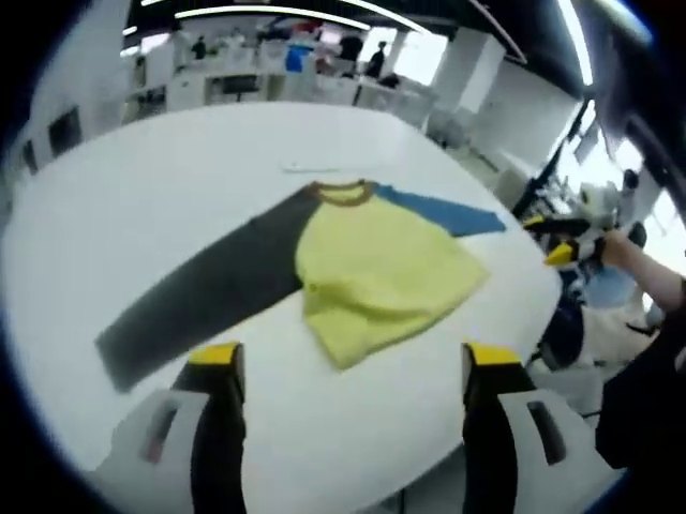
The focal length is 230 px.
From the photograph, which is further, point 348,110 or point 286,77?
point 286,77

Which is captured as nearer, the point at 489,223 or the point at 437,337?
the point at 437,337

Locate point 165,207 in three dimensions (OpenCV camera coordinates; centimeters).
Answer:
(-33.8, -7.8, 30.5)

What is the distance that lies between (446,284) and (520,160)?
2.850m

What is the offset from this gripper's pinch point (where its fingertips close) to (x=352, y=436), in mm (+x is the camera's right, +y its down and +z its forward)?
(3, 152, 62)

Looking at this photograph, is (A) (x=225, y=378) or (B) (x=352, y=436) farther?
(B) (x=352, y=436)

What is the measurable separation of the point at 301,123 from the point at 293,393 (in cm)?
75.3

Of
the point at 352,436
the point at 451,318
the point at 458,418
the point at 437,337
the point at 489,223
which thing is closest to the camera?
the point at 352,436

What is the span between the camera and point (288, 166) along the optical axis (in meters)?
0.474

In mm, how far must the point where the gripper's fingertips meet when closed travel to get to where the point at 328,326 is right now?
148

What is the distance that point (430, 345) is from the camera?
28.6cm

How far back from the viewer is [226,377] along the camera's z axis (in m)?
0.070

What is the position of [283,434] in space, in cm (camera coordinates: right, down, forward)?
(-7.1, 19.1, 17.0)

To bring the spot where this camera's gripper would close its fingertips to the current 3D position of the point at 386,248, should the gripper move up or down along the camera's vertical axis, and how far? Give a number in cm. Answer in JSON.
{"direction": "up", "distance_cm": 5.3}

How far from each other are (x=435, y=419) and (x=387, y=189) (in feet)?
1.499

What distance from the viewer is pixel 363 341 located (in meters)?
0.265

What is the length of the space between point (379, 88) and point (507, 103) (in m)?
3.117

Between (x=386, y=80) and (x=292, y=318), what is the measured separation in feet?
10.089

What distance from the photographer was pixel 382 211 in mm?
447

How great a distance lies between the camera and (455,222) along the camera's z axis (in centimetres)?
50.8

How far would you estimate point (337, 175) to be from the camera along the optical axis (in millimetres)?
500

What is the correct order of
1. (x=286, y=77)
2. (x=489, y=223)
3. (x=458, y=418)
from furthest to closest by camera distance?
1. (x=286, y=77)
2. (x=489, y=223)
3. (x=458, y=418)

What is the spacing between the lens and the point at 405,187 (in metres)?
0.550

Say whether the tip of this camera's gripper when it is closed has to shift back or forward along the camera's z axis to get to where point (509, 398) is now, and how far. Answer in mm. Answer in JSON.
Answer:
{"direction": "back", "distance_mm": 73}

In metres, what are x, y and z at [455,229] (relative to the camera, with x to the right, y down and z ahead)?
(0.237, -0.047, 0.485)

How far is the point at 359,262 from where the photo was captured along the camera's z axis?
0.345 metres

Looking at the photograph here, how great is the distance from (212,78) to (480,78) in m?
4.167
